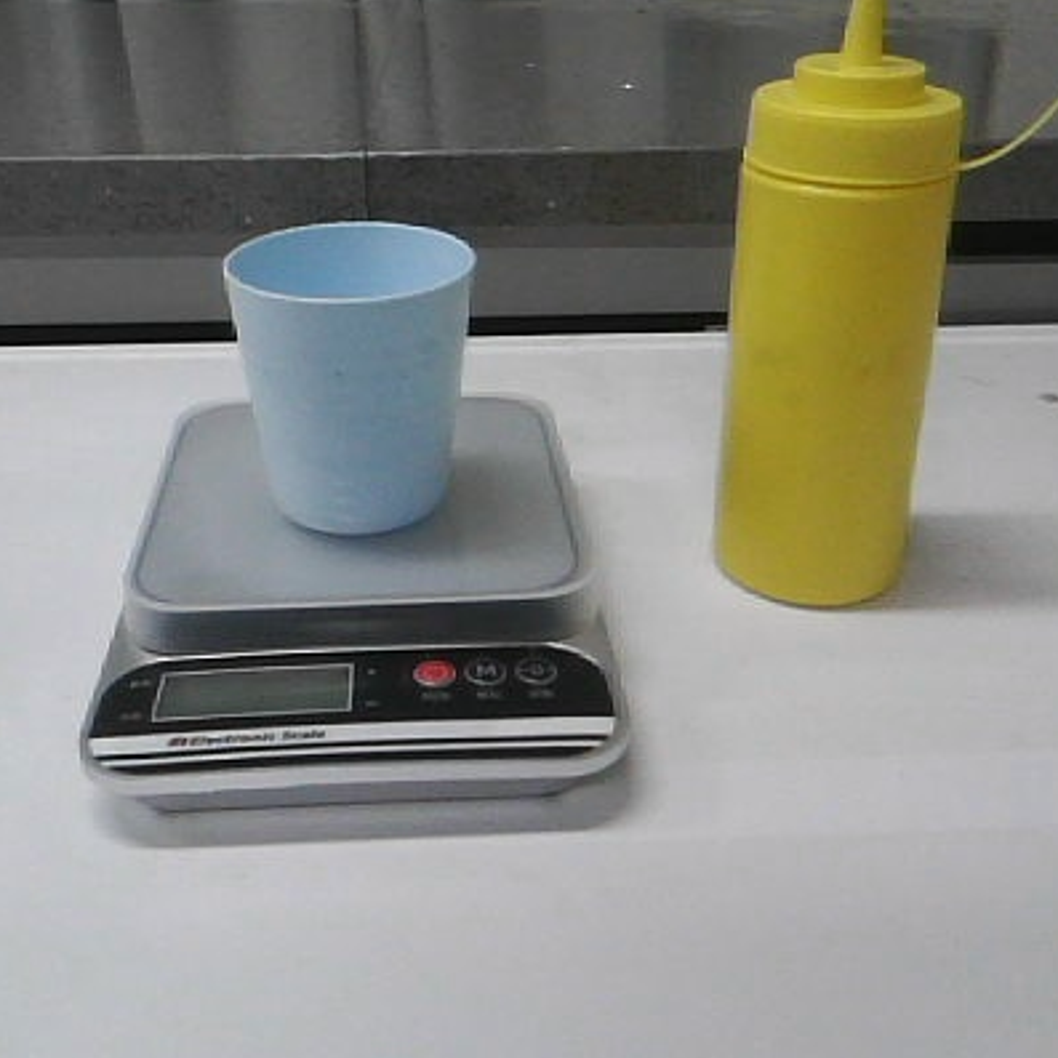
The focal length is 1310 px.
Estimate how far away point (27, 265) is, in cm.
66.0
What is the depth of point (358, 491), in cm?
39.5
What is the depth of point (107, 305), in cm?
66.9
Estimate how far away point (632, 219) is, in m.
0.641
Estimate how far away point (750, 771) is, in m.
0.362
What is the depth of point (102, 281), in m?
0.662
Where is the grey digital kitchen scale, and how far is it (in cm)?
(265, 659), 37.7 cm
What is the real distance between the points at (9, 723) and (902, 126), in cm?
31.2
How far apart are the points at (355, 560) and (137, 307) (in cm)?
31.2
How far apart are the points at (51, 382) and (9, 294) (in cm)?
7.2
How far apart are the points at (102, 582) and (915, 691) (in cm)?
27.0
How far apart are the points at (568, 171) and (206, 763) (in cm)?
38.0
